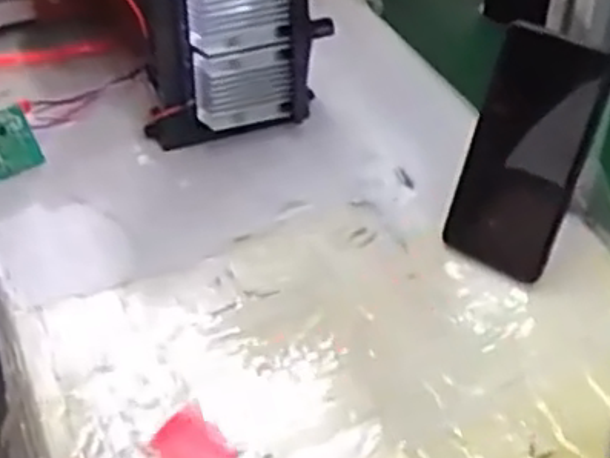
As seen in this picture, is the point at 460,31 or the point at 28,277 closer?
the point at 28,277

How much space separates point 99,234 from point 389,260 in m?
0.211

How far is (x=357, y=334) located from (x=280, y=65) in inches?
8.81

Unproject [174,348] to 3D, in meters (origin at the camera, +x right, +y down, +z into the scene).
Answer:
(-0.083, 0.076, 0.592)

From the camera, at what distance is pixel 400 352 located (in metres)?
0.596

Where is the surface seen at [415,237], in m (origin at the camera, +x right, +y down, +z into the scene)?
(0.079, 0.006, 0.665)

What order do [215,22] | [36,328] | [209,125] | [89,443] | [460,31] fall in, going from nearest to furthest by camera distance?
[89,443]
[36,328]
[215,22]
[209,125]
[460,31]

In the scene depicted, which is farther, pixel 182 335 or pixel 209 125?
pixel 209 125

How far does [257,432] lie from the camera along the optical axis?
548 mm

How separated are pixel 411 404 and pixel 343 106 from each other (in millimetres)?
304

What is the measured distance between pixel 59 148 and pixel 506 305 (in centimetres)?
35.5

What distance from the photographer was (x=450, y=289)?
0.629m

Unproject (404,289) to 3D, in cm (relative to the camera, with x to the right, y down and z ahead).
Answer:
(6.8, 4.1, 62.9)

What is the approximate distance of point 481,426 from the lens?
556 millimetres

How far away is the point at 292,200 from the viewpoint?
0.698m

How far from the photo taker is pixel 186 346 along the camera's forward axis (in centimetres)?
59.4

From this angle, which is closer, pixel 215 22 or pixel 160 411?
pixel 160 411

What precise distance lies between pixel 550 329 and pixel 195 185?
284 millimetres

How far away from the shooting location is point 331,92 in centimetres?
79.6

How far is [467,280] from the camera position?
646 mm

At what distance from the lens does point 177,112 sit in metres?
0.720

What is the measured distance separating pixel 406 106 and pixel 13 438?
404mm

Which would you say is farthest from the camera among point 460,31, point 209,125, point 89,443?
point 460,31
